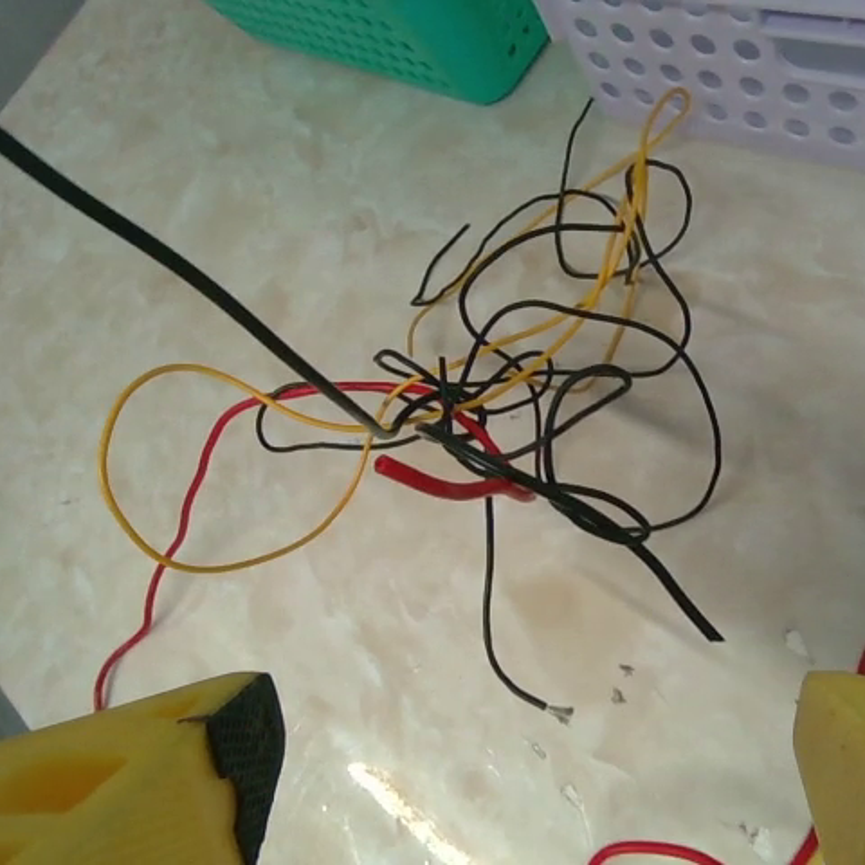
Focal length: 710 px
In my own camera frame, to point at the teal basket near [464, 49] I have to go up.
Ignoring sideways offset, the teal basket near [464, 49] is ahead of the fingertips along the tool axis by twenty-five centimetres.
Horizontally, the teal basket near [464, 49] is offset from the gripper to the left.
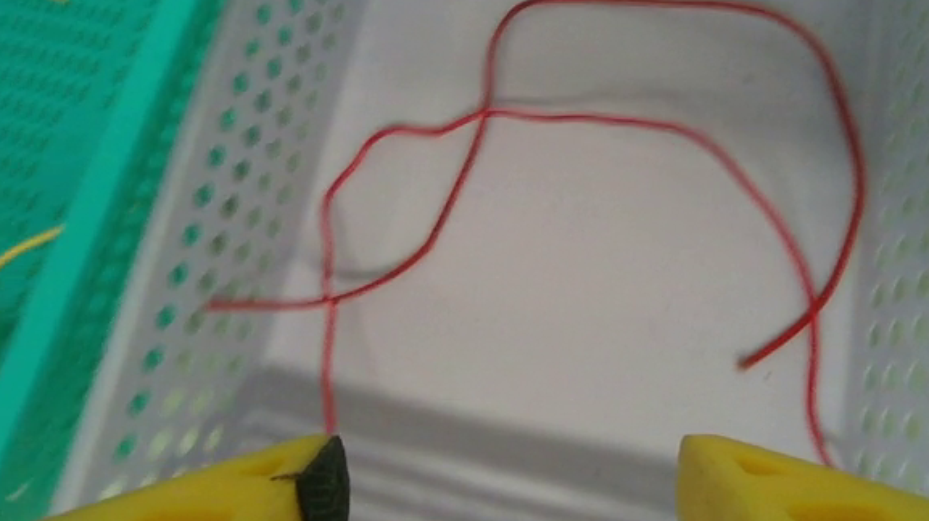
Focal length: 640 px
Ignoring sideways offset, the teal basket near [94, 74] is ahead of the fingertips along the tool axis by twenty-six centimetres.
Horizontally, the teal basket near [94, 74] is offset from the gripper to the left.
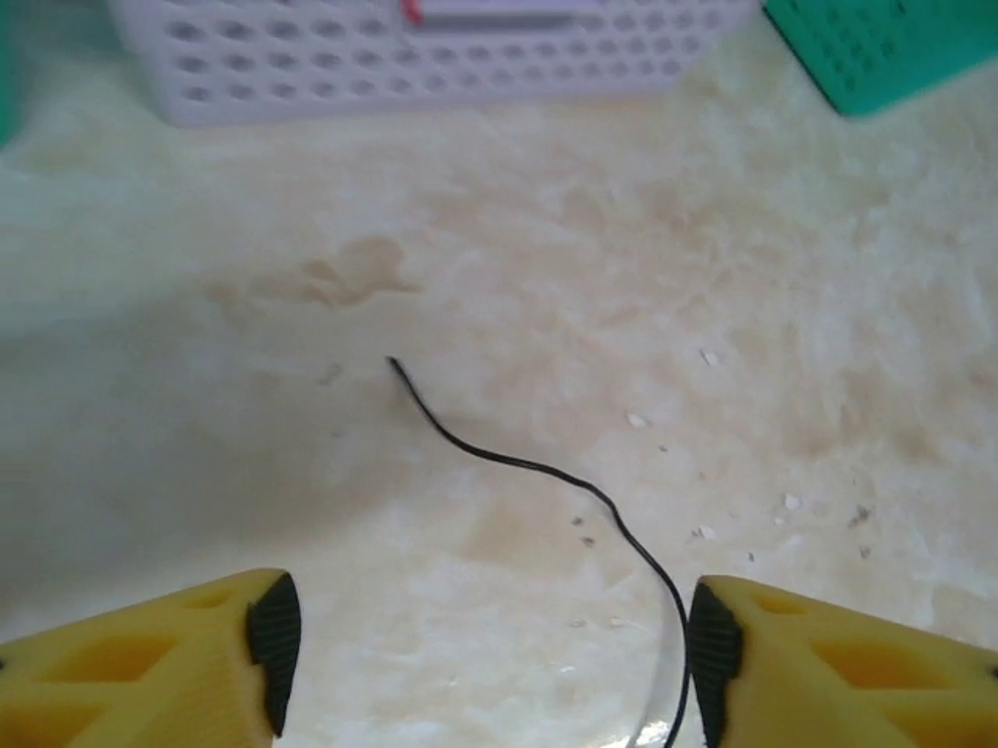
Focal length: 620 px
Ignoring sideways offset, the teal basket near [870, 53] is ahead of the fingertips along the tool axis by twenty-nine centimetres.
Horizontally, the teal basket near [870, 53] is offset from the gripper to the right.
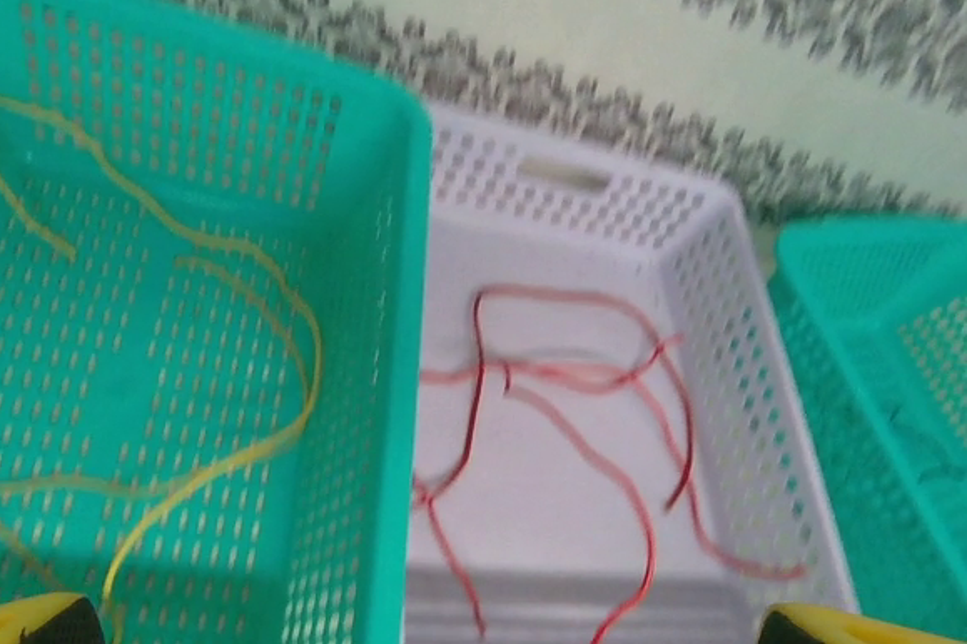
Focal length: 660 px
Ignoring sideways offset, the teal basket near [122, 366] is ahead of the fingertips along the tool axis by twenty-five centimetres.
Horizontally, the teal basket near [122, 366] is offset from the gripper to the left.
